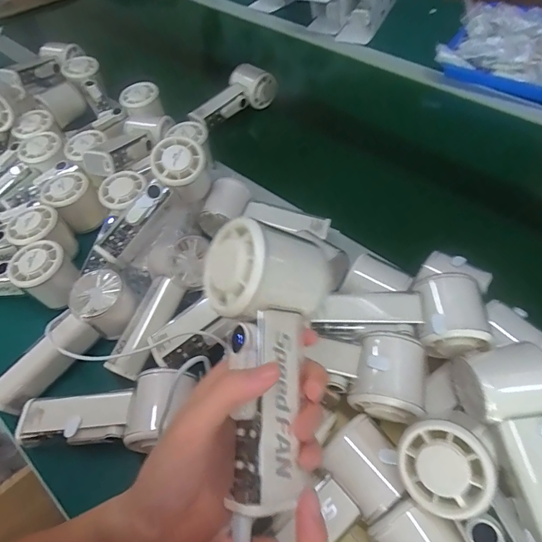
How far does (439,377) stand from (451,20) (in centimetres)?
90.6

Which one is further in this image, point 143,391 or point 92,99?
point 92,99

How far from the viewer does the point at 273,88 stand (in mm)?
644

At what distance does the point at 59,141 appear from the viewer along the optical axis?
20.29 inches

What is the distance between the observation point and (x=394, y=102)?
0.833m

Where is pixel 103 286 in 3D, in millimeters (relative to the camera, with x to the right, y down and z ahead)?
(-166, 16, 382)

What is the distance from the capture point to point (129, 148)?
50.0 centimetres

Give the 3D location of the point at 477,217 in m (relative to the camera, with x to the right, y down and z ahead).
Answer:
(0.298, -0.078, 0.558)

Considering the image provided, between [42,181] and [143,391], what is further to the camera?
[42,181]

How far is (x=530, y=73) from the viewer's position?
0.662 metres

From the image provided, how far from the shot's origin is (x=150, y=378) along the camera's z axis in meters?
0.331

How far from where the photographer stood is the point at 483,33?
2.420 feet

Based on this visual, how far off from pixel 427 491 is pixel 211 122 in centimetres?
56.0

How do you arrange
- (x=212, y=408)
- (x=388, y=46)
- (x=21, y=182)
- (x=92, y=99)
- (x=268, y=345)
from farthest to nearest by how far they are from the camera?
(x=388, y=46)
(x=92, y=99)
(x=21, y=182)
(x=268, y=345)
(x=212, y=408)

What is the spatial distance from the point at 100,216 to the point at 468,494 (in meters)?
0.466

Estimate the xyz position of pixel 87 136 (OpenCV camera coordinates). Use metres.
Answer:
(-0.242, -0.178, 0.510)

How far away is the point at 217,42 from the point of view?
1220 millimetres

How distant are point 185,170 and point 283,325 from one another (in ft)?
0.820

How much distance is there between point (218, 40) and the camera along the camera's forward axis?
121.2 cm

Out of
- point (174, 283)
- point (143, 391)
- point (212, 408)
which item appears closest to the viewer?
point (212, 408)

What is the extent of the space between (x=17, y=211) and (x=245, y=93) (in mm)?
378

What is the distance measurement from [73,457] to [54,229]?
0.783 ft

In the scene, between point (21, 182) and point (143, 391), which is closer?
point (143, 391)
